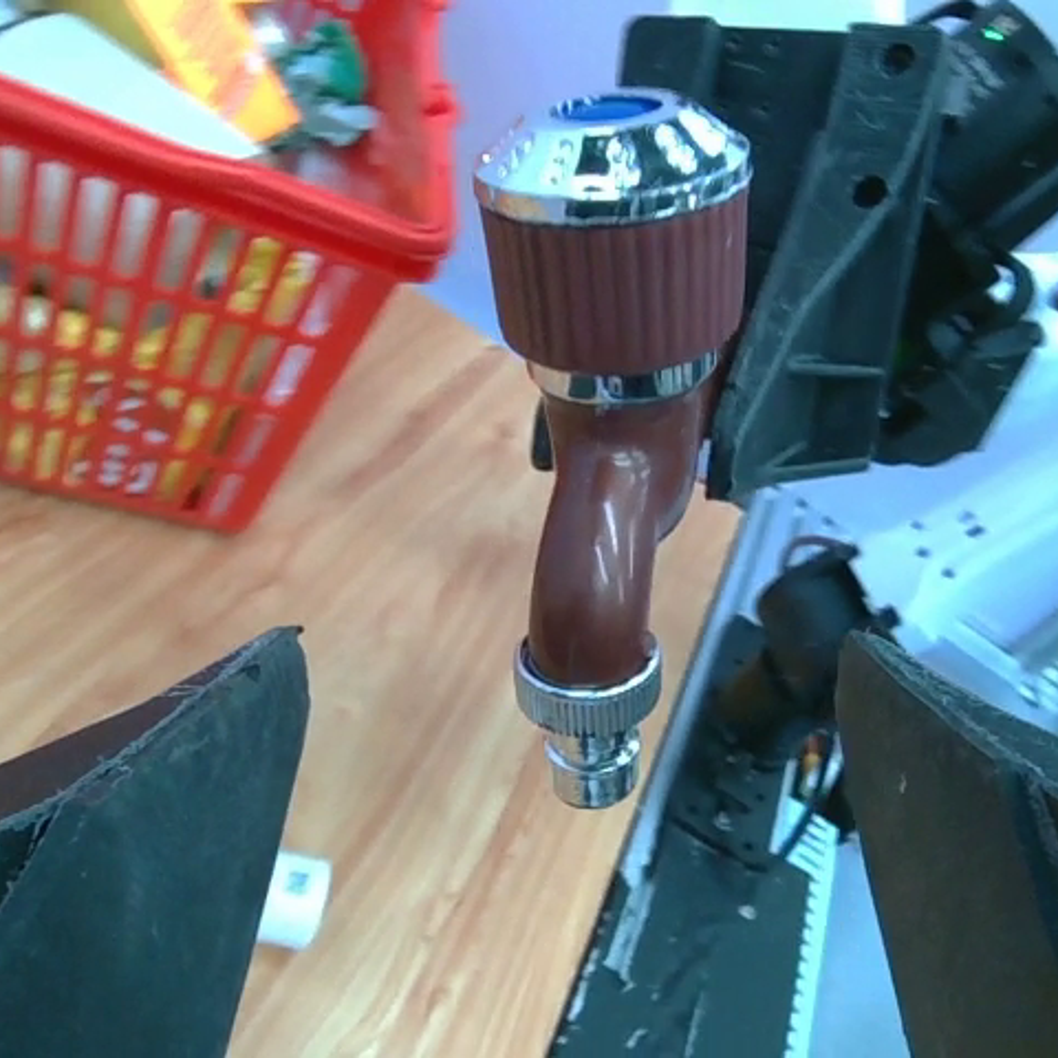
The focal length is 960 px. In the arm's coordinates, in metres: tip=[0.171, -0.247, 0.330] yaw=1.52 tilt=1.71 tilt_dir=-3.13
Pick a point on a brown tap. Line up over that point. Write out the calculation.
Brown tap: pixel (611, 186)
Spot straight below the gripper: (570, 649)
Offset right in the picture ~ -0.024 m, ignoring height (the point only appears right of the landing spot because of the viewpoint)
Offset up in the picture ~ 0.017 m
Picture right, in the arm's axes = (cos(yaw), sin(yaw)) = (cos(1.52), sin(1.52)) = (0.051, 0.999)
Picture up, in the arm's axes = (-sin(yaw), cos(yaw)) = (-0.999, 0.051)
Move = offset right * picture right + offset up * picture up = -0.024 * (0.051, 0.999) + 0.017 * (-0.999, 0.051) = (-0.018, -0.023) m
Goal = tip + move = (0.171, -0.247) + (-0.018, -0.023) = (0.153, -0.270) m
Distance to move = sqrt((-0.018)**2 + (-0.023)**2) = 0.029 m
Lined up before moving (within 0.02 m)? 0.029 >= 0.02, so no
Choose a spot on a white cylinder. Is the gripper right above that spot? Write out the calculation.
White cylinder: pixel (298, 880)
Spot straight below the gripper: (570, 649)
Offset right in the picture ~ 0.010 m, ignoring height (the point only appears left of the landing spot because of the viewpoint)
Offset up in the picture ~ 0.100 m, ignoring height (the point only appears below the landing spot because of the viewpoint)
Picture right, in the arm's axes = (cos(yaw), sin(yaw)) = (cos(1.52), sin(1.52)) = (0.051, 0.999)
Picture up, in the arm's axes = (-sin(yaw), cos(yaw)) = (-0.999, 0.051)
Move = offset right * picture right + offset up * picture up = 0.010 * (0.051, 0.999) + 0.100 * (-0.999, 0.051) = (-0.099, 0.015) m
Goal = tip + move = (0.171, -0.247) + (-0.099, 0.015) = (0.072, -0.232) m
Distance to move = sqrt((-0.099)**2 + 0.015**2) = 0.100 m
Lined up (within 0.02 m)? 0.100 >= 0.02, so no
